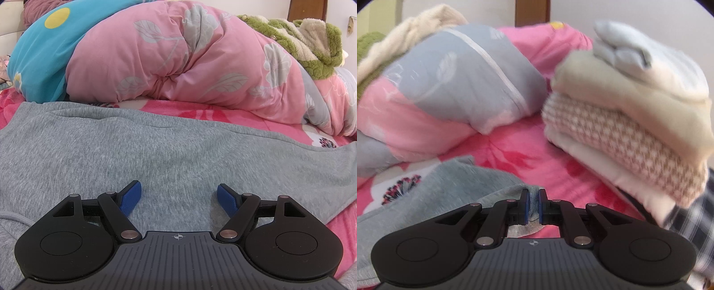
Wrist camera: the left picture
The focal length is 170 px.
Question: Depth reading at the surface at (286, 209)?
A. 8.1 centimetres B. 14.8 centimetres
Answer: A

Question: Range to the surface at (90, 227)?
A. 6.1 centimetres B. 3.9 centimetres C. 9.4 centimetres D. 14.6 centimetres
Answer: A

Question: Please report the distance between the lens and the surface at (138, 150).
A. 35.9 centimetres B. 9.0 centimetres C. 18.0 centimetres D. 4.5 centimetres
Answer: C

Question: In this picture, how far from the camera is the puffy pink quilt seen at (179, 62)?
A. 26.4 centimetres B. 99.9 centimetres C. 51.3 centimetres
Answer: A

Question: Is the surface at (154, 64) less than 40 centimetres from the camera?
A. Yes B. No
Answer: A

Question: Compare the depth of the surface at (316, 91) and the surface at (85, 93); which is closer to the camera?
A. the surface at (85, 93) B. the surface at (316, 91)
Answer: A

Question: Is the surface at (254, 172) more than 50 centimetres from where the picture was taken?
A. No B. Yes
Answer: A

